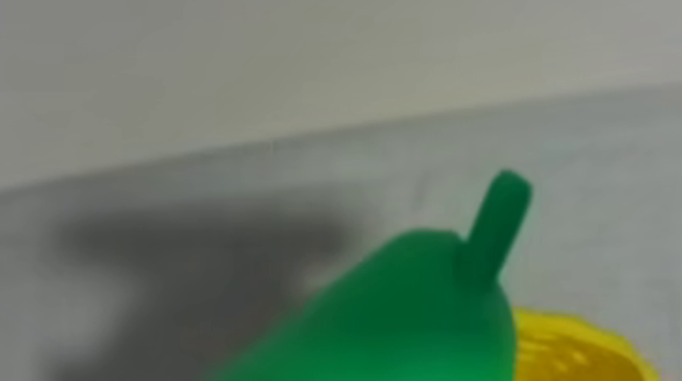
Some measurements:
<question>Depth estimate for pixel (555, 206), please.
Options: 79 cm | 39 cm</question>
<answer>39 cm</answer>
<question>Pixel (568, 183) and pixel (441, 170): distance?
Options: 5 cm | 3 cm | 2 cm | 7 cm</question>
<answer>7 cm</answer>
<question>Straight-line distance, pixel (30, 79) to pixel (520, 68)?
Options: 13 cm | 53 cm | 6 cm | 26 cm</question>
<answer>26 cm</answer>
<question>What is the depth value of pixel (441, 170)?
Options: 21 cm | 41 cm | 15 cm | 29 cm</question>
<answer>41 cm</answer>
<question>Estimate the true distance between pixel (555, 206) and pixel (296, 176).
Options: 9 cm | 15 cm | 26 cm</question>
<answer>15 cm</answer>
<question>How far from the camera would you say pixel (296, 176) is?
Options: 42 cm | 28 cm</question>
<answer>42 cm</answer>
